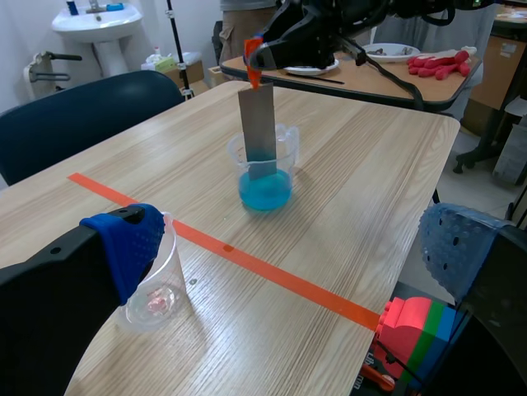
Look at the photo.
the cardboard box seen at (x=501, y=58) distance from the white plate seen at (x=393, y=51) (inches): 32.9
